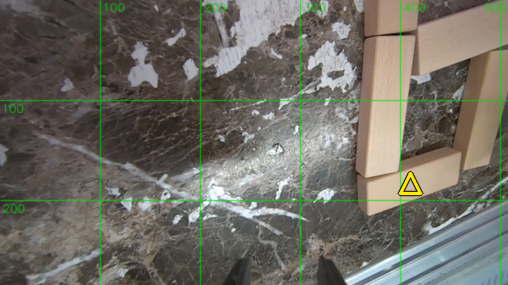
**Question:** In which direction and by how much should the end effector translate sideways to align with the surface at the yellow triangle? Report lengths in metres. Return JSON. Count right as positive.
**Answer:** {"right_m": 0.100}

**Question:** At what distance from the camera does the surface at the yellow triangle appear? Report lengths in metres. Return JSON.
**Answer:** {"value_m": 0.182}

